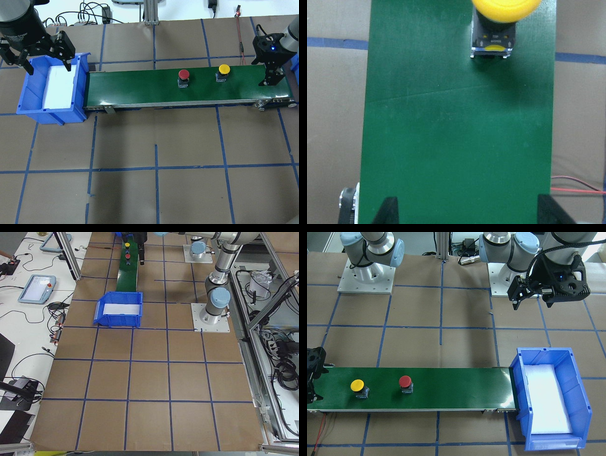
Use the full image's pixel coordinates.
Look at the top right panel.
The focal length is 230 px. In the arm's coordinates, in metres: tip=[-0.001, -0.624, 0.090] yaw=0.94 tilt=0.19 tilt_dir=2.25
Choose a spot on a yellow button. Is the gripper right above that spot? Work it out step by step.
Yellow button: at (497, 19)
Where the gripper would land: (463, 194)
Offset right in the picture ≈ 0.014 m
Offset up in the picture ≈ 0.107 m
Picture right, in the arm's axes = (cos(yaw), sin(yaw)) = (cos(0.94), sin(0.94)) = (0.590, 0.808)
Picture up, in the arm's axes = (-sin(yaw), cos(yaw)) = (-0.808, 0.590)
Move = offset right * picture right + offset up * picture up = 0.014 * (0.590, 0.808) + 0.107 * (-0.808, 0.590) = (-0.078, 0.074) m
Target = tip + move = (-0.001, -0.624) + (-0.078, 0.074) = (-0.079, -0.550) m
Distance to move = sqrt((-0.078)^2 + 0.074^2) = 0.108 m
Lined up (within 0.02 m)? 0.108 >= 0.02, so no
